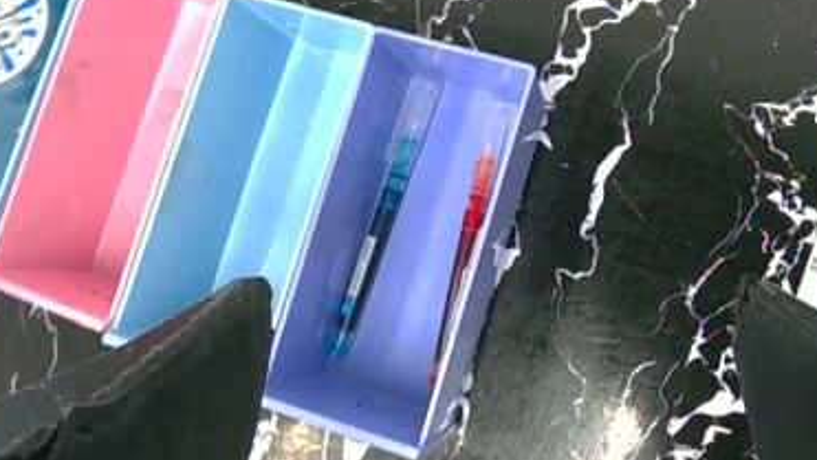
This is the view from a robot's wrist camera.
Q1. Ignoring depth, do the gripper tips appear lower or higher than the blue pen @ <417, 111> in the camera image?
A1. In the camera image, the gripper tips appear lower than the blue pen @ <417, 111>.

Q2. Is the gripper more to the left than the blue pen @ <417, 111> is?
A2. no

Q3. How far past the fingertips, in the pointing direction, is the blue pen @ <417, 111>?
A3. Looks like 0.227 m.

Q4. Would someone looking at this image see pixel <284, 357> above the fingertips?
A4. No.

